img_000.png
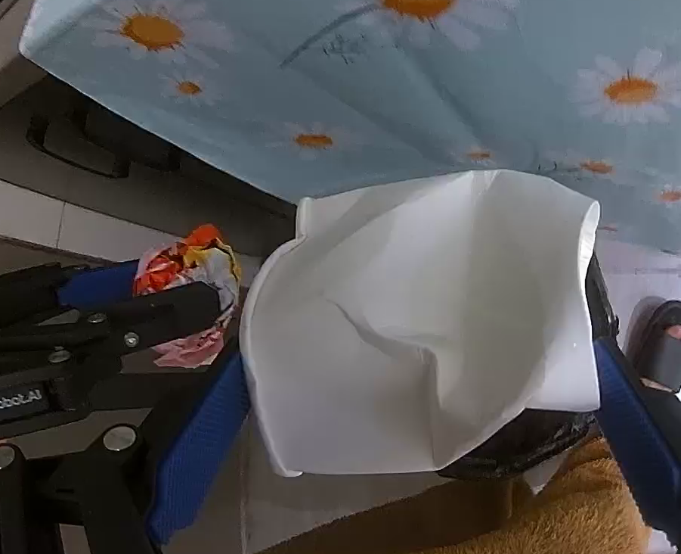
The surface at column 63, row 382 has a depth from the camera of 4.4 inches.
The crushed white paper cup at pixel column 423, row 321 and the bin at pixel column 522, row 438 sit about 12.8 inches from each other.
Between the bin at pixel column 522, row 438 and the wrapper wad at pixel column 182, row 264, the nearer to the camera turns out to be the wrapper wad.
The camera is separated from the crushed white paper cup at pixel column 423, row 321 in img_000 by 4.0 inches.
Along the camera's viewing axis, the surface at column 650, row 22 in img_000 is 4.1 inches out.
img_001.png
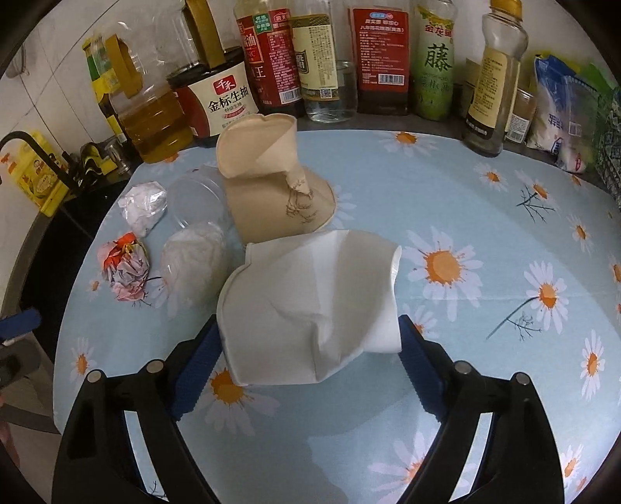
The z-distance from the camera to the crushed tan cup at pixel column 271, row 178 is 4.9 inches.
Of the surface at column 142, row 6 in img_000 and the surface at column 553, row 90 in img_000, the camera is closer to the surface at column 142, row 6 in img_000.
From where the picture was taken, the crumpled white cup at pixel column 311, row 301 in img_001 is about 4.2 inches away.
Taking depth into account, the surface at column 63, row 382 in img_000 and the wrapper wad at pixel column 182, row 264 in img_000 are 3.3 inches apart.
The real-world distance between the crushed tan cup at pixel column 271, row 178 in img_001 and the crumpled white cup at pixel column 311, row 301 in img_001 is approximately 2.7 inches.
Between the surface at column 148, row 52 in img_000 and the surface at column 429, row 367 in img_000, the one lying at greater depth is the surface at column 148, row 52 in img_000.
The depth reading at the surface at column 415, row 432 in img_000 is 4.0 inches.
